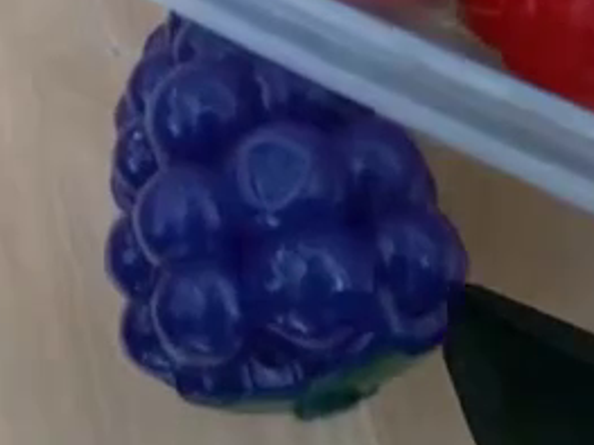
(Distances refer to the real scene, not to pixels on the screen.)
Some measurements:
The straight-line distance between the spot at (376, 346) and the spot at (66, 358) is 75 mm.
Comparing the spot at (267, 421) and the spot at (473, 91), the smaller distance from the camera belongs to the spot at (473, 91).
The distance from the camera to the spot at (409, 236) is 93 mm.
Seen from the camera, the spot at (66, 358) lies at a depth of 141 mm.
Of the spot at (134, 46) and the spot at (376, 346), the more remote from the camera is the spot at (134, 46).
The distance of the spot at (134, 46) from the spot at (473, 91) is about 80 mm.
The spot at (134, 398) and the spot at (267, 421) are 26 mm apart.
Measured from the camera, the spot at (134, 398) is 139 mm away.
